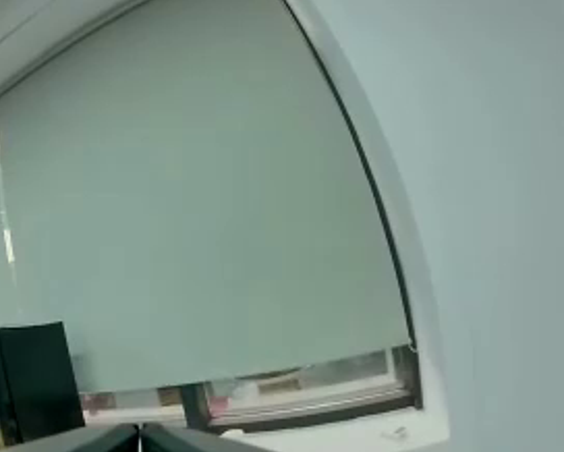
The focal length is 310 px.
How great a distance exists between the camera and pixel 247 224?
48.27 inches

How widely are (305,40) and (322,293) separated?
3.401 feet

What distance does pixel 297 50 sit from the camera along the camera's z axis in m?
1.336

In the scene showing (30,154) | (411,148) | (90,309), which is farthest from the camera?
(30,154)

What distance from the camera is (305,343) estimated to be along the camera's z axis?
3.805 ft

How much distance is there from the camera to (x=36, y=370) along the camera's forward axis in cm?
75.3

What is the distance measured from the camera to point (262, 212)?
4.041 feet

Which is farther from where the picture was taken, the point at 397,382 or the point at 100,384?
the point at 397,382

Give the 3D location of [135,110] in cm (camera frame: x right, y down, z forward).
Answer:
(-62.3, -55.1, 131.0)

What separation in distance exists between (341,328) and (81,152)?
4.503 feet

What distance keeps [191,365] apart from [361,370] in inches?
30.83

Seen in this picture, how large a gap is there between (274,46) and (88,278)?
1.316 m

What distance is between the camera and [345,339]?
45.76 inches

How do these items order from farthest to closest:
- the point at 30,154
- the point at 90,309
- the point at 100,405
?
the point at 100,405 > the point at 30,154 > the point at 90,309

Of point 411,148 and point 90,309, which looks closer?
point 411,148

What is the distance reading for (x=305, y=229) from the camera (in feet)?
4.011

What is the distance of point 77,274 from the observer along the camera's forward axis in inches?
47.07

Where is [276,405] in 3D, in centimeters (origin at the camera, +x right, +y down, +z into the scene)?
(2.3, 80.7, 134.0)

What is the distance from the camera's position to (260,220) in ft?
4.025

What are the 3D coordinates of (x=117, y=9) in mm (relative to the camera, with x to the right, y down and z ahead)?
(-755, -1205, 1389)

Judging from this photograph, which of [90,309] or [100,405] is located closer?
[90,309]

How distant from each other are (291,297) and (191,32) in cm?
126.0

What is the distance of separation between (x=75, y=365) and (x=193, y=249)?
2.640ft
